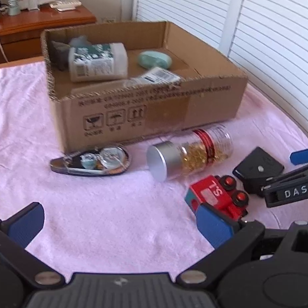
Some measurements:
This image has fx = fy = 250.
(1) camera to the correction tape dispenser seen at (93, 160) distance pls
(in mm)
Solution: The camera is 264 mm from the correction tape dispenser seen at (93, 160).
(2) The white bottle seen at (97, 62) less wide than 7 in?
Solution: yes
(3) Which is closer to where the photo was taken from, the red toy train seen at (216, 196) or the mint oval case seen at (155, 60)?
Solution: Going with the red toy train.
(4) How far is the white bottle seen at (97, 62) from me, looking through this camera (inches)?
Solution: The white bottle seen at (97, 62) sits about 13.0 in away.
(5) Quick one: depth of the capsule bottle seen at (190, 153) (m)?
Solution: Somewhere near 0.240 m.
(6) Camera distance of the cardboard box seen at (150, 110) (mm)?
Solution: The depth is 271 mm.
